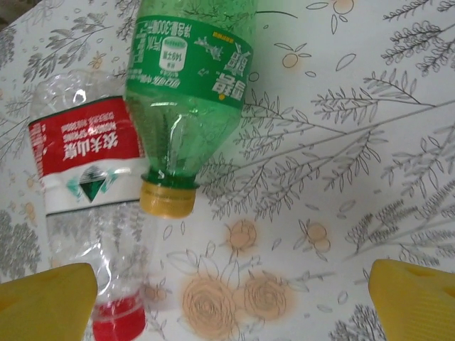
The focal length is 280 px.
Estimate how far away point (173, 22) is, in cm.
11.6
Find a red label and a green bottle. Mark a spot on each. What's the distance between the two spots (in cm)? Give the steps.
Red label: at (82, 160), depth ≈ 16.9 cm
Green bottle: at (193, 93), depth ≈ 12.1 cm
Difference in the image plane ≈ 7.9 cm
Depth difference = 16.9 - 12.1 = 4.8 cm
Straight-line distance = sqrt(difference in the image plane^2 + depth difference^2) = sqrt(7.9^2 + 4.8^2) = 9.2 cm
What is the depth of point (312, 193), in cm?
15.4
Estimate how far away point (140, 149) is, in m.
0.17
